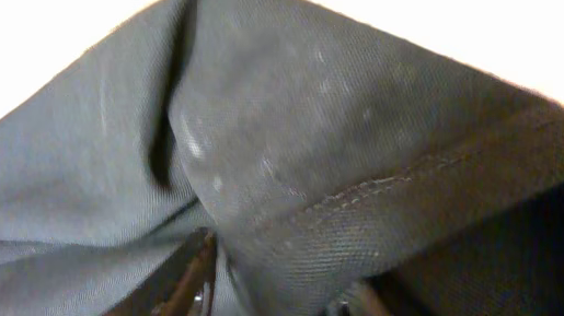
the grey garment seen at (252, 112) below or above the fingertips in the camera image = above
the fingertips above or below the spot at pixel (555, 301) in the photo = above
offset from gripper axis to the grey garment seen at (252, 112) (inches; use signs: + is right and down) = -0.2, -0.9
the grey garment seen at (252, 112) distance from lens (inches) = 4.7
